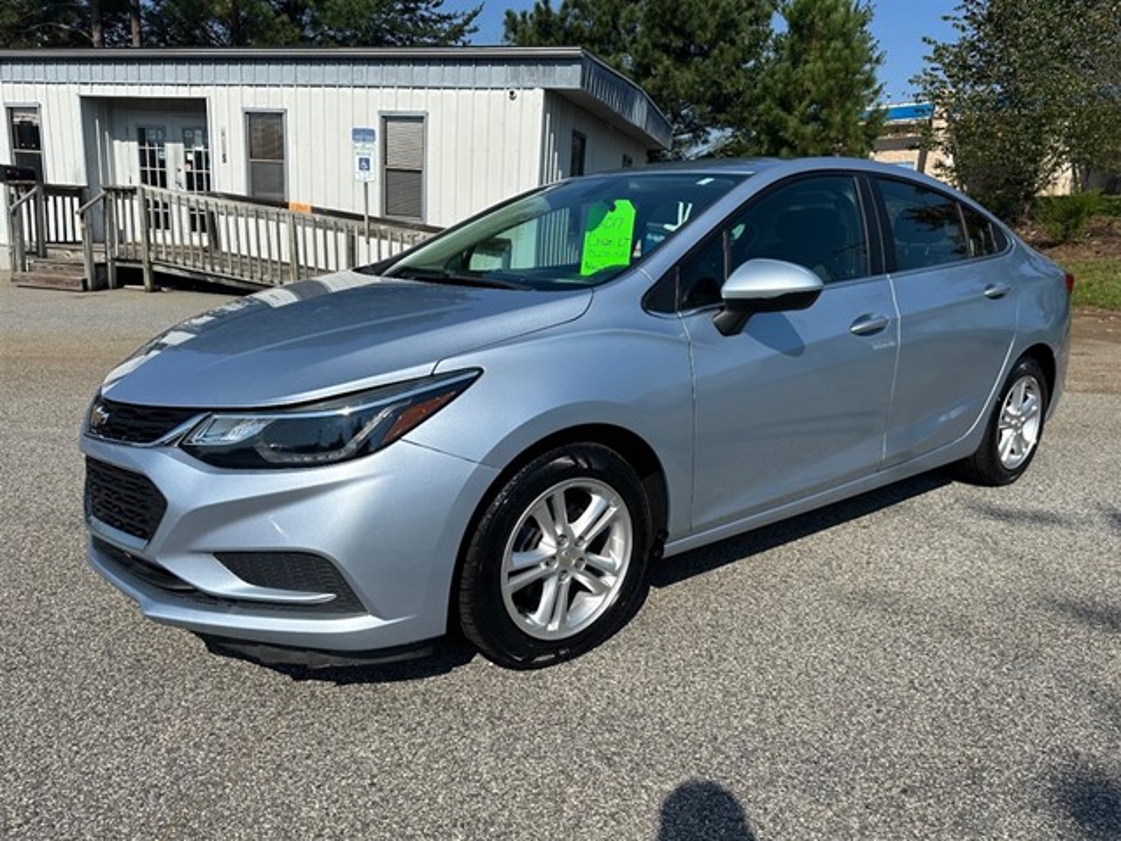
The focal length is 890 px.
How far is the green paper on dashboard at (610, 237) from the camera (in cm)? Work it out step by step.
Edges: (614, 200), (607, 270)
Physical size: about 25.8 cm
Apparent size = sqrt((614 - 607)^2 + (270 - 200)^2) = 70 px
Depth = focal length * physical size / apparent size = 890 * 25.8 / 70 = 328.0 cm
